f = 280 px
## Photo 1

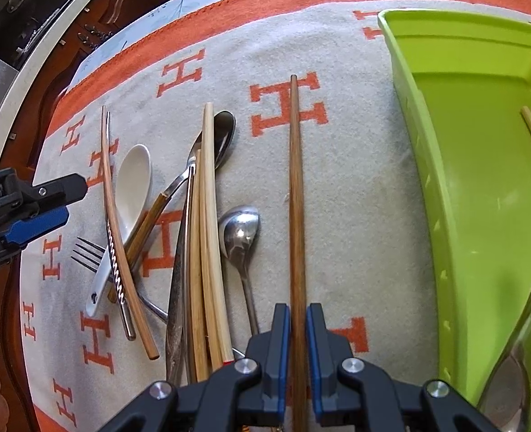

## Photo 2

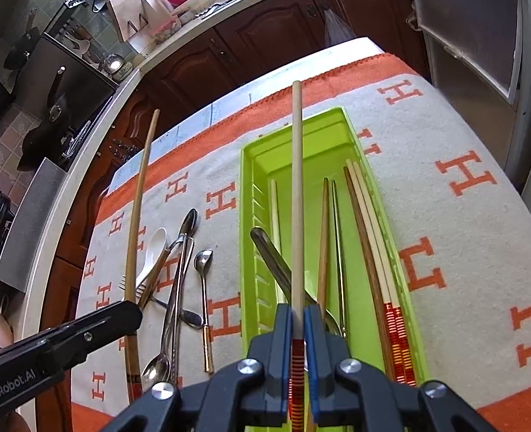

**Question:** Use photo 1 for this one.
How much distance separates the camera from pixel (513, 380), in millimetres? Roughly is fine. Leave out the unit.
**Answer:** 71

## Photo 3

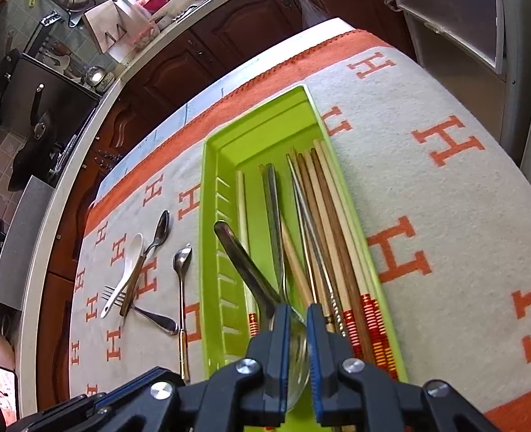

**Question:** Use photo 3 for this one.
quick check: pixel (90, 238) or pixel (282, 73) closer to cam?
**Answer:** pixel (282, 73)

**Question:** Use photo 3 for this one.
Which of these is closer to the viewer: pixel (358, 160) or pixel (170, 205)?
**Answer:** pixel (358, 160)

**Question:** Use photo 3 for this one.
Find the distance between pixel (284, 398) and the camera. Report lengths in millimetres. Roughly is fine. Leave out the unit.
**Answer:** 67

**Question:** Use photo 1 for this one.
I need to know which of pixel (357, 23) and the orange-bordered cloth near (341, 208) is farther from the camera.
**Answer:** pixel (357, 23)

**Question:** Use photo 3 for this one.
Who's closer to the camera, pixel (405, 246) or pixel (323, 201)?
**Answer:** pixel (405, 246)

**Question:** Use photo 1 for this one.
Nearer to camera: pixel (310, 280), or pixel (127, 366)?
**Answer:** pixel (310, 280)

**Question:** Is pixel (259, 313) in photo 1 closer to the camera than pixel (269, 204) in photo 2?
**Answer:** yep

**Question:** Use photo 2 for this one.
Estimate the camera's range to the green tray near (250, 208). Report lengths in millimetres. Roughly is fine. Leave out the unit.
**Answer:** 261

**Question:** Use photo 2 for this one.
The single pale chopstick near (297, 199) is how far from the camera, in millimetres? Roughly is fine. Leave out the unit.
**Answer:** 142

